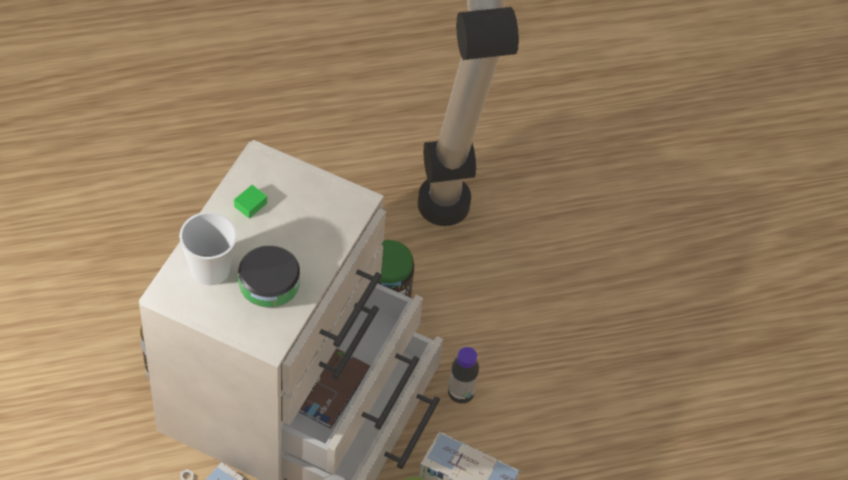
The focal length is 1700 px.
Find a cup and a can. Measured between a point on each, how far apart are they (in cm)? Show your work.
Cup: pixel (209, 246), depth ~ 236.2 cm
Can: pixel (269, 276), depth ~ 232.1 cm
Gap across the image ~ 9.6 cm
Depth gap = 236.2 - 232.1 = 4.1 cm
Total distance = sqrt(gap across the image**2 + depth gap**2) = sqrt(9.6**2 + 4.1**2) = 10.4 cm
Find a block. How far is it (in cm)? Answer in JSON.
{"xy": [250, 201], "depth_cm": 241.0}
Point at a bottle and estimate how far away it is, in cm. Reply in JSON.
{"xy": [464, 376], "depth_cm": 262.2}
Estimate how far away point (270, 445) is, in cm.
248.1
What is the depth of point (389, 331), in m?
2.637
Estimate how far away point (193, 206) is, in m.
2.870
